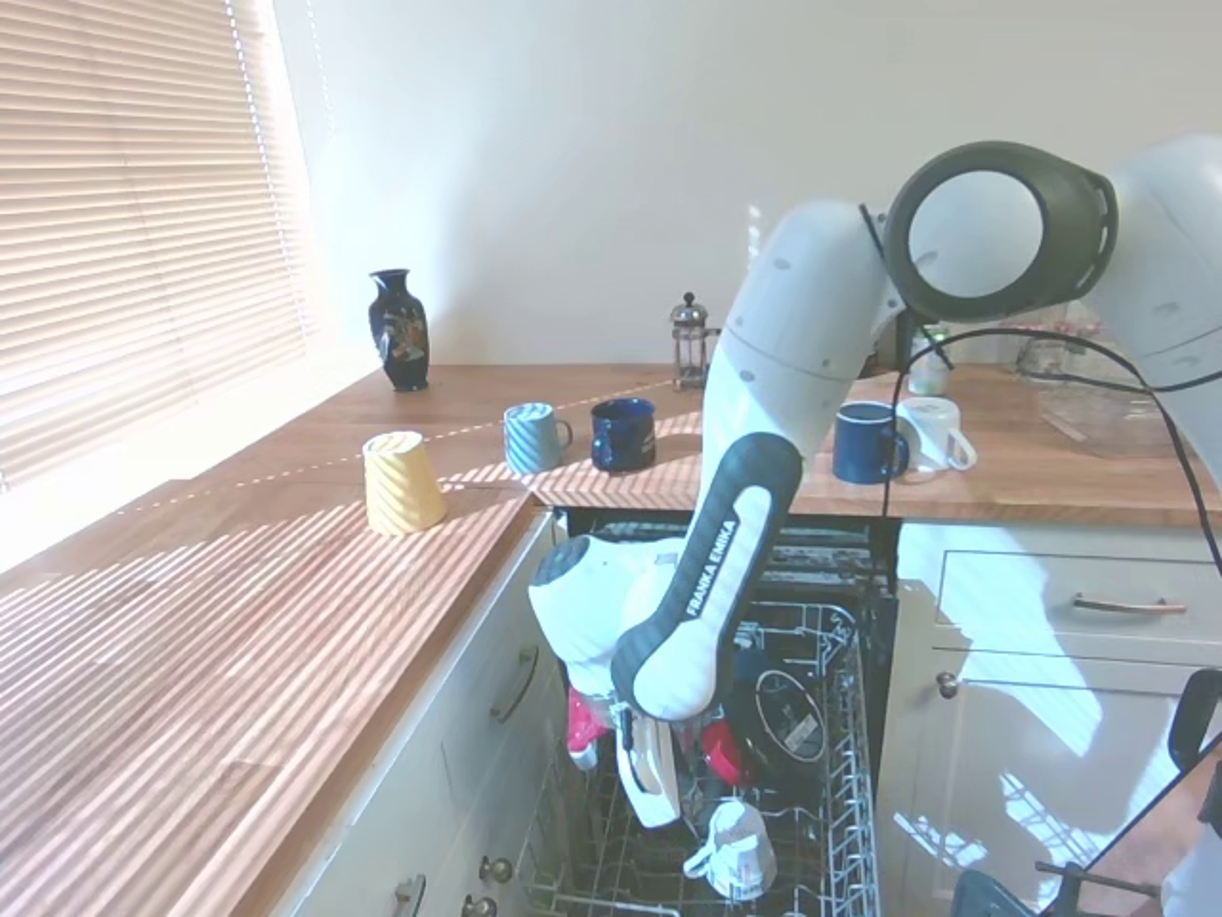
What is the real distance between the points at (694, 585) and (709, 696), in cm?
9.5
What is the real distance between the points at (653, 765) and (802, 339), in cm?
40.2
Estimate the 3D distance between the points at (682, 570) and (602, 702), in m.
0.209
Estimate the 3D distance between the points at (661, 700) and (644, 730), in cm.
13.7
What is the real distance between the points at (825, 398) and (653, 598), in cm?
21.4
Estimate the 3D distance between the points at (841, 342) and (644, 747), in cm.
40.1
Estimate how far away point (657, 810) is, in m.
0.686
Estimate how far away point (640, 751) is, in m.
0.688
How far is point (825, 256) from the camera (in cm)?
51.6
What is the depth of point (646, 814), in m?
0.687
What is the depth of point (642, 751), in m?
0.687
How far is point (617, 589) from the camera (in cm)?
68.6
